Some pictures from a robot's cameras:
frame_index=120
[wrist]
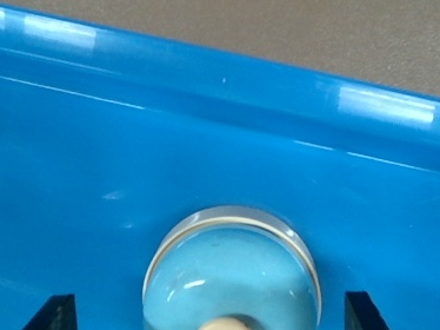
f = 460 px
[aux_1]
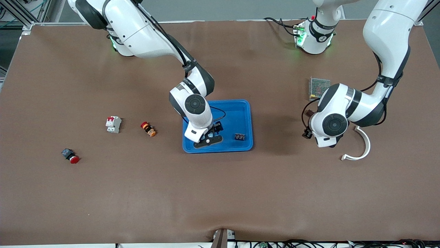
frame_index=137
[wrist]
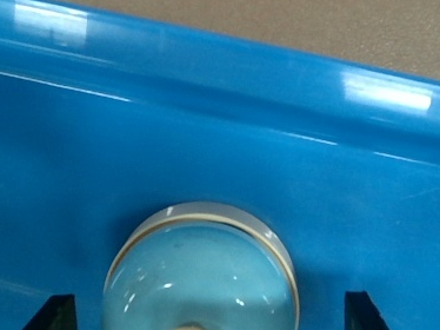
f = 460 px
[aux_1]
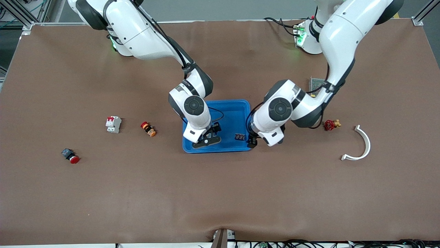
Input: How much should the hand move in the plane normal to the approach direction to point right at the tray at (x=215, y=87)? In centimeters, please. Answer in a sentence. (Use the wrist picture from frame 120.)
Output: To line the gripper up with the tray at (x=215, y=87), it should move 0.3 centimeters right and 7.6 centimeters up.
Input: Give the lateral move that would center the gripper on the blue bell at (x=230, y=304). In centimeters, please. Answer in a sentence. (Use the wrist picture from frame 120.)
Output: Compared with the fingertips, the blue bell at (x=230, y=304) sits off to the side by 0.7 centimeters right.
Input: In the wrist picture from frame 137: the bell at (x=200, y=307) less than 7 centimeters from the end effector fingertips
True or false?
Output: True
